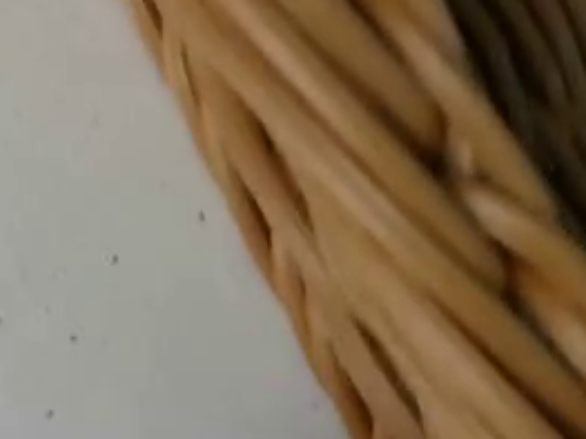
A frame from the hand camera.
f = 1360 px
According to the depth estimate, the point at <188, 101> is 16.9 cm from the camera.
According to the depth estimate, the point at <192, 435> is 16.5 cm from the camera.
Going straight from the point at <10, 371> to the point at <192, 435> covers 2.3 cm.
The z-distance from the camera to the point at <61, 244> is 16.5 cm.
